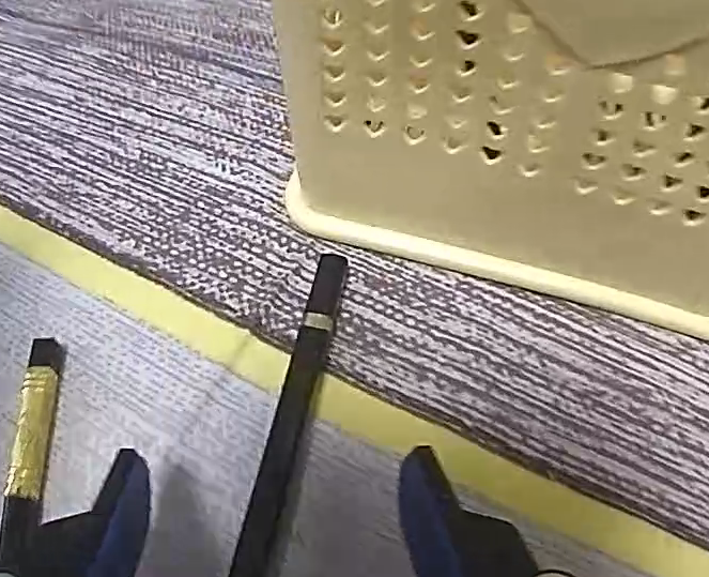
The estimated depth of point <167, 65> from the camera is 216 mm.
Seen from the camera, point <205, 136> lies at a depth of 196 mm.
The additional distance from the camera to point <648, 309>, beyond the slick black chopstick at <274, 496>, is 28 mm.
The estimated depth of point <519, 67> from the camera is 118 mm.
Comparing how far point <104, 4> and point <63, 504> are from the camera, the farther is point <104, 4>.
